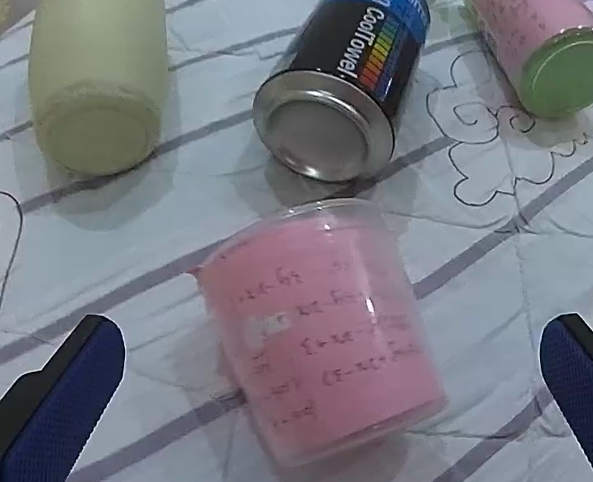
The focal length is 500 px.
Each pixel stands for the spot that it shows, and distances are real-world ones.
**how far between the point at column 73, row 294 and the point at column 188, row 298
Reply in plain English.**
My estimate is 49 millimeters.

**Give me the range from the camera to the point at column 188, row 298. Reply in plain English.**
196 millimeters from the camera.

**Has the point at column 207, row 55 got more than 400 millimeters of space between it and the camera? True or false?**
False

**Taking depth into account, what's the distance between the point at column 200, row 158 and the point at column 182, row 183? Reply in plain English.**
~17 millimeters

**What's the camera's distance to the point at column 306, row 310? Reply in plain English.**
The point at column 306, row 310 sits about 136 millimeters away.

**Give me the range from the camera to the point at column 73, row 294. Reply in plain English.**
Depth: 194 millimeters.

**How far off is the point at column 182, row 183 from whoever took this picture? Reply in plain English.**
Somewhere near 229 millimeters.

